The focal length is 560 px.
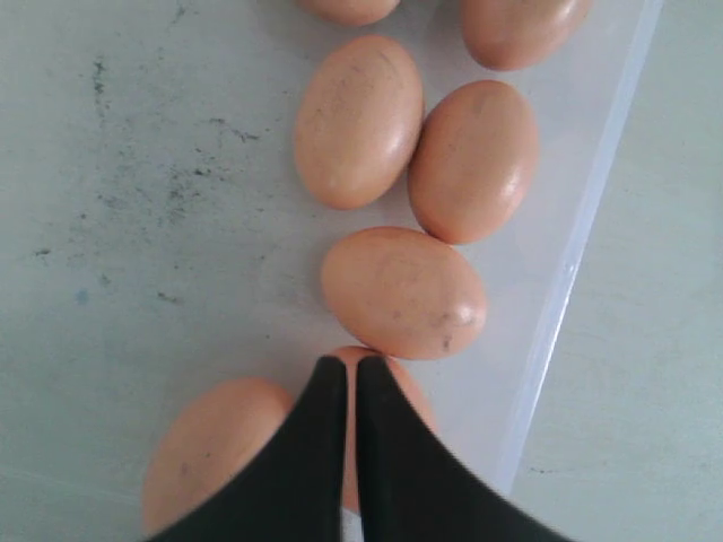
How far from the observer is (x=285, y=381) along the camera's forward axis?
20.7cm

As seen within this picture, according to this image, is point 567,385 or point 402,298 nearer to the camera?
point 402,298

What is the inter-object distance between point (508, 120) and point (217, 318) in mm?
123

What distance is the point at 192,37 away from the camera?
0.658ft

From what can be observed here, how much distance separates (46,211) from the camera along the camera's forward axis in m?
0.191

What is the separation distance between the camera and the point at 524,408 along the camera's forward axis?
227 millimetres

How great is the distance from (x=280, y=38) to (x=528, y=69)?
9.9cm

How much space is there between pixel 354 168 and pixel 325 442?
10.6 centimetres

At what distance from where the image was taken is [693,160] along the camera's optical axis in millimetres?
240

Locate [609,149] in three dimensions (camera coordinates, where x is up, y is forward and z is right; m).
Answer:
(0.040, 0.232, 0.103)

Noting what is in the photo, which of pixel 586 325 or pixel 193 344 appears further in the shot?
pixel 586 325

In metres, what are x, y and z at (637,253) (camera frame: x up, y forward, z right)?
(-0.003, 0.235, 0.116)

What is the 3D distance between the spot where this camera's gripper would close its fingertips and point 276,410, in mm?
62

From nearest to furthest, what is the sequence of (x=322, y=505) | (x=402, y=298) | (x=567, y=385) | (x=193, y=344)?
1. (x=322, y=505)
2. (x=402, y=298)
3. (x=193, y=344)
4. (x=567, y=385)

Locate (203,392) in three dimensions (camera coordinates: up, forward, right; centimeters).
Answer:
(-5.2, 20.2, -5.6)

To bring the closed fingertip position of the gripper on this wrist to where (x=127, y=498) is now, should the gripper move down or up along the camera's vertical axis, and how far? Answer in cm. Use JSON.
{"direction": "down", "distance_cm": 5.6}

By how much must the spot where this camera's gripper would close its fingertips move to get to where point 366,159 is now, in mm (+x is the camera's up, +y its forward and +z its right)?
(59, 53, 3)

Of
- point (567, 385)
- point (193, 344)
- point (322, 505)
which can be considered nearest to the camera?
point (322, 505)

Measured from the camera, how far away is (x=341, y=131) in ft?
0.563

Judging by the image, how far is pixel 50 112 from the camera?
7.54 inches

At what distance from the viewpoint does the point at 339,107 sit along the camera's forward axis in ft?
0.564

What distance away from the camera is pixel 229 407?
0.172 m

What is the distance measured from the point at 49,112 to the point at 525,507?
233mm

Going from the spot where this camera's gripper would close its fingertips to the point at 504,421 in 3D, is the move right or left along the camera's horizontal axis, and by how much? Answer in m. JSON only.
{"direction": "right", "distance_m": 0.059}

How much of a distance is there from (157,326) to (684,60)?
23.9 centimetres

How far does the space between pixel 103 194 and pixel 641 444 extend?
235 millimetres
